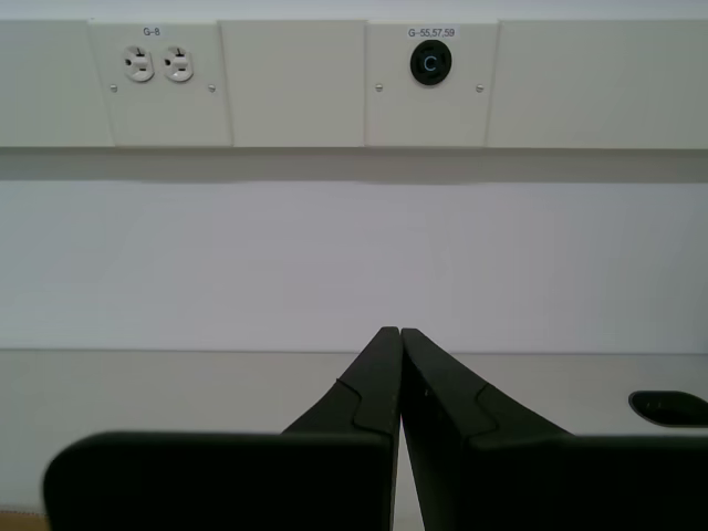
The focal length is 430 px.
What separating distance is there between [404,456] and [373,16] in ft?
1.413

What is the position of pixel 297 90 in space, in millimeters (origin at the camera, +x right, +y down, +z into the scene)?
(-64, -175, 420)

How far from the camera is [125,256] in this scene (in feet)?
1.854

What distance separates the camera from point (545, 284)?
568 mm

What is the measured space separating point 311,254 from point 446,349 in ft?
0.764

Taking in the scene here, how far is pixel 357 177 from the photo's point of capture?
0.515 m

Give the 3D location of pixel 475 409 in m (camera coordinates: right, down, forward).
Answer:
(0.017, 0.021, 0.064)

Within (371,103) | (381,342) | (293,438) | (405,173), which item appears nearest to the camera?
(293,438)

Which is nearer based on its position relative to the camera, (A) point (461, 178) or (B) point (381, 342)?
(B) point (381, 342)

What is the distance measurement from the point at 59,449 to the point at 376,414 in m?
0.541

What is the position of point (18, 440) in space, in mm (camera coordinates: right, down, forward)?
(-379, 189, 469)

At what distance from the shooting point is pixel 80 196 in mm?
532

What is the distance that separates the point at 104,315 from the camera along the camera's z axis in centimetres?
60.4

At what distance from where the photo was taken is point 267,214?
537 millimetres

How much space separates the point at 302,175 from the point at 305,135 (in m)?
0.080

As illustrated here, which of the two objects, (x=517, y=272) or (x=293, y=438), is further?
(x=517, y=272)

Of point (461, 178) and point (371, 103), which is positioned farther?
point (461, 178)

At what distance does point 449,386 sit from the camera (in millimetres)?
72

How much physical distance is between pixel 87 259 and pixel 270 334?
26.2 cm

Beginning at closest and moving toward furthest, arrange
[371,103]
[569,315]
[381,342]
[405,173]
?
[381,342] < [371,103] < [405,173] < [569,315]

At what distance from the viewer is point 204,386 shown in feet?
1.799

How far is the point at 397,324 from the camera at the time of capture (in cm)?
59.8

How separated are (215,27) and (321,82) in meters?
0.108
